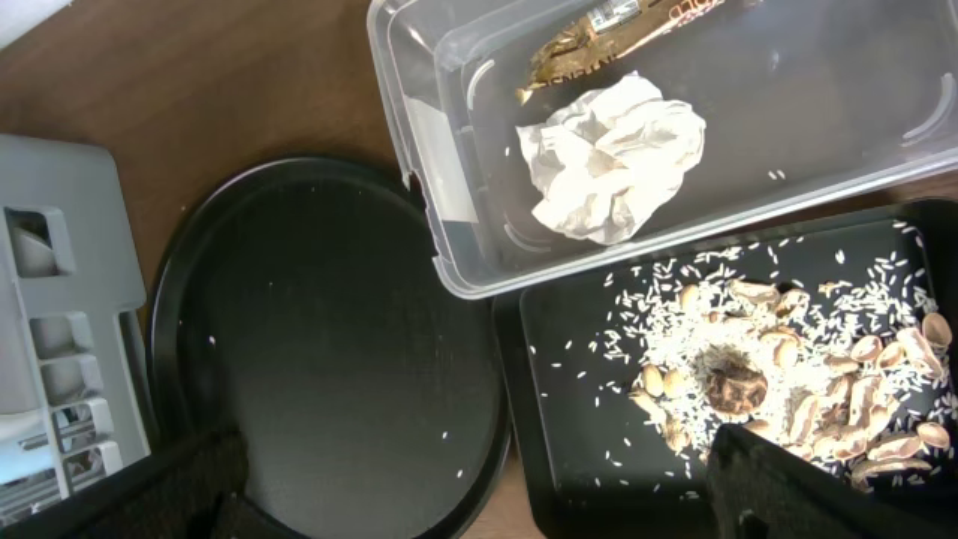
How wide is the napkin where the fingers would close on it? I need it in inches.
Roughly 4 inches.
Hey, which is nearer the camera, the black bin or the tub?
The tub, it seems.
Estimate how far from the lens the scraps is. I need it in inches.
Maybe 12 inches.
